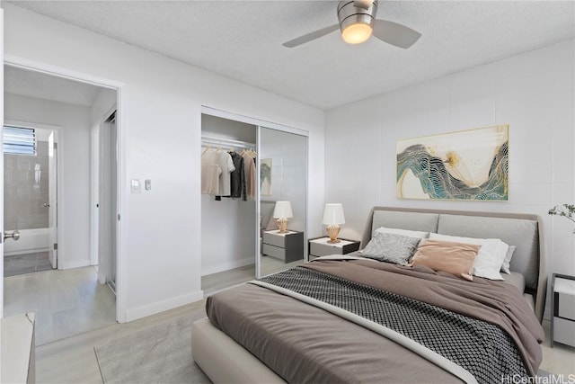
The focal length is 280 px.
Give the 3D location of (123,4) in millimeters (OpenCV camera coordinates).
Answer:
(-1218, -1395, 2049)

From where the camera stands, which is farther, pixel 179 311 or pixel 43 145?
pixel 43 145

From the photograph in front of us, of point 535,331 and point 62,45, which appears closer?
point 535,331

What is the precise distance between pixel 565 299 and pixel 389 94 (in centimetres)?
278

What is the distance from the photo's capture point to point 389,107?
373cm

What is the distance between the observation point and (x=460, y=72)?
3.10 metres

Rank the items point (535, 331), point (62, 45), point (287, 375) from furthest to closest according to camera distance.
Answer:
1. point (62, 45)
2. point (535, 331)
3. point (287, 375)

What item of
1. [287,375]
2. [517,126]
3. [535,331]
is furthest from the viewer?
[517,126]

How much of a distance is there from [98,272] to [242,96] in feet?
9.93

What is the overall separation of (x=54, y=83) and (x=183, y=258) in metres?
2.76

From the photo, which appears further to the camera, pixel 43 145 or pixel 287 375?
pixel 43 145

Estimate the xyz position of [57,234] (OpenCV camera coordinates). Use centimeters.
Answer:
(-341, 63, 410)

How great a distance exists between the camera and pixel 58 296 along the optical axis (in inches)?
123

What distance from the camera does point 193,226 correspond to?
305 centimetres

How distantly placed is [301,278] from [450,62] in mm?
2674

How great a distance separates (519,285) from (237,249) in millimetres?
3394

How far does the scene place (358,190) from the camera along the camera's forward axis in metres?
4.07

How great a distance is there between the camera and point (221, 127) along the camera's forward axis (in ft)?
13.0

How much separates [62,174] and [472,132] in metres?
5.52

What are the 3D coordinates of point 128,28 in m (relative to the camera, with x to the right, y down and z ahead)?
(-1.35, -1.39, 2.35)

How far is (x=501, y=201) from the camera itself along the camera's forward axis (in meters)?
2.82

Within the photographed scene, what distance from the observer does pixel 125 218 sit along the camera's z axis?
258 centimetres

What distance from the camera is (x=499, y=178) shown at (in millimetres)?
2820
